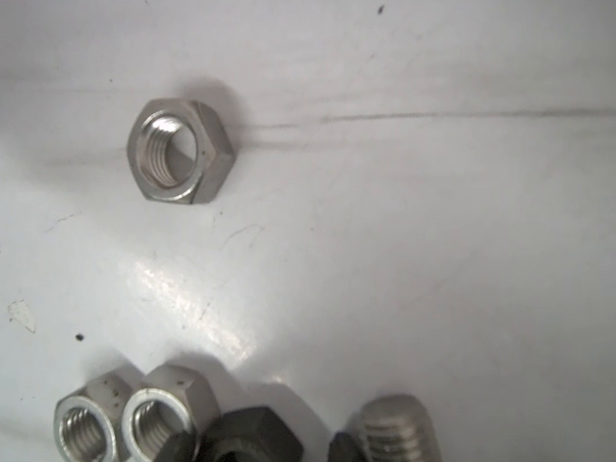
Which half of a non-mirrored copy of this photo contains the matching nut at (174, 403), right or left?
left
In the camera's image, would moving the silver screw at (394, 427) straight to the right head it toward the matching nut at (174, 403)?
no
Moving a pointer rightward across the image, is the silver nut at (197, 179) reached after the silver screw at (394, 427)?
no
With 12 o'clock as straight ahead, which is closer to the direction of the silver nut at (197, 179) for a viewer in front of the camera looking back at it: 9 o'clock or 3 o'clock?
3 o'clock
